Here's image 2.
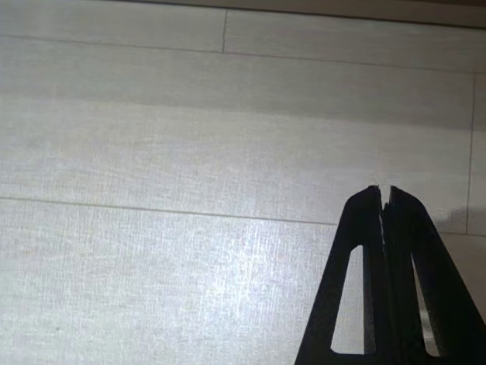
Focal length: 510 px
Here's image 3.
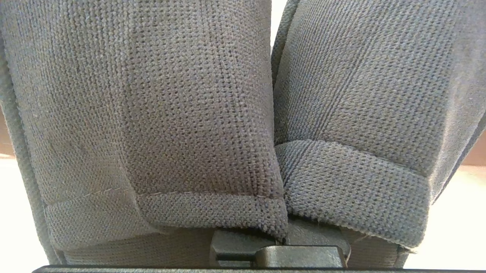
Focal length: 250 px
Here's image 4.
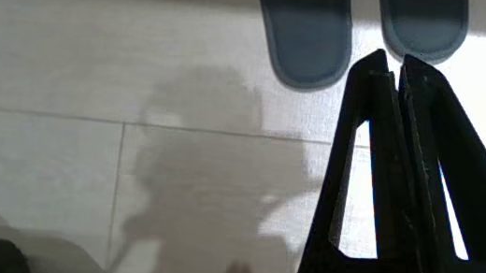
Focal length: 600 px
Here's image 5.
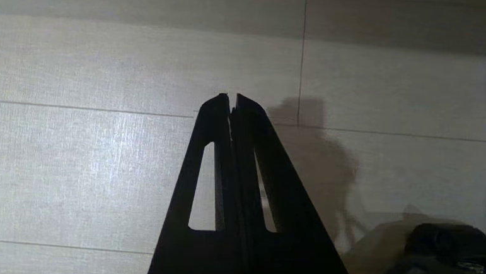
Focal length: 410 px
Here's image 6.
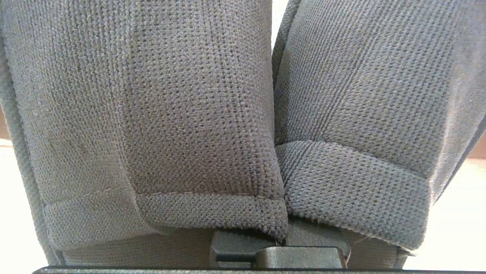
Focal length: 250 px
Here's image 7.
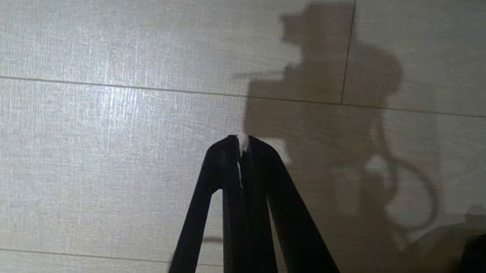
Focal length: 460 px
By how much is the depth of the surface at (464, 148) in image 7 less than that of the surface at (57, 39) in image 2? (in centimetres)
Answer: 14.5
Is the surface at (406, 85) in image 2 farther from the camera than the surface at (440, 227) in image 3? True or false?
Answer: false
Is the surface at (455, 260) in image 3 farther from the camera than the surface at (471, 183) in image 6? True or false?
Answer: false
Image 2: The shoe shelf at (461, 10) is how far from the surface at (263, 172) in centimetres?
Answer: 29.2
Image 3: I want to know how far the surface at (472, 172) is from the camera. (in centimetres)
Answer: 92.2
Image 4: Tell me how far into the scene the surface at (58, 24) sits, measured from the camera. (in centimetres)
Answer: 62.9
